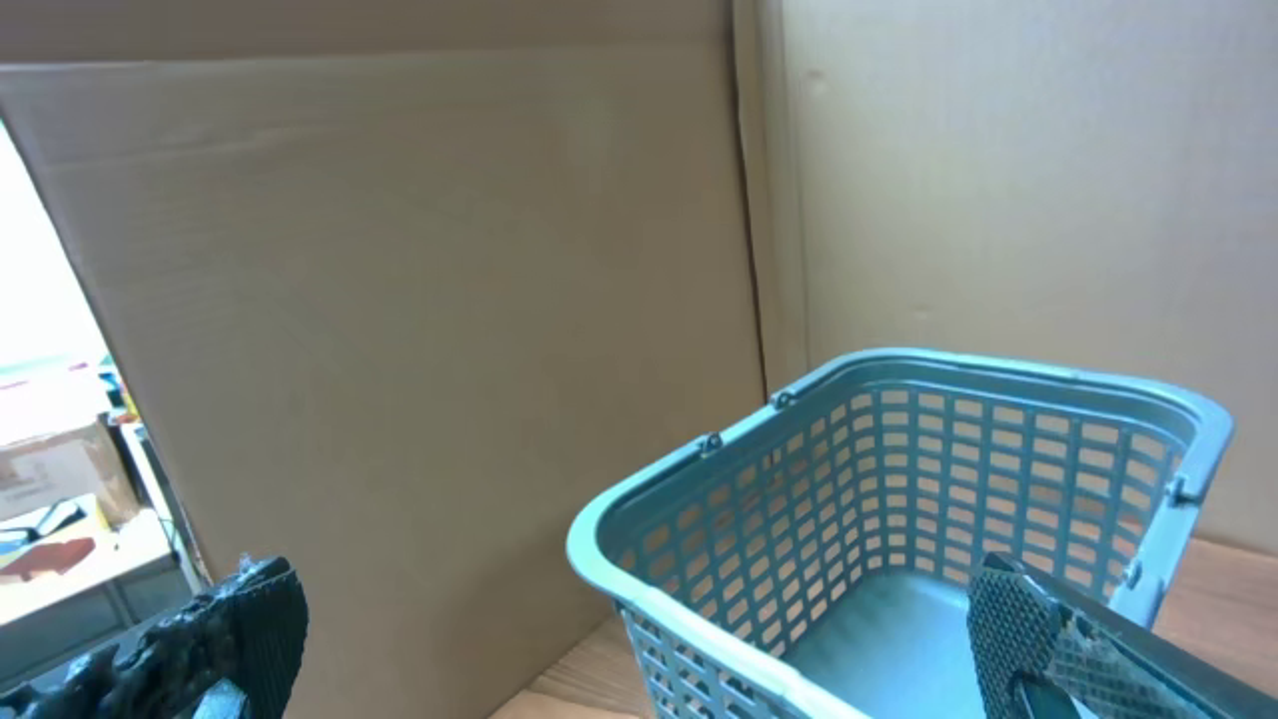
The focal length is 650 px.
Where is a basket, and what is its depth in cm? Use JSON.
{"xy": [783, 550], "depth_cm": 62.5}
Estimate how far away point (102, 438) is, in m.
1.608
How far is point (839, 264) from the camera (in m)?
0.920
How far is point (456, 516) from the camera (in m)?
0.595
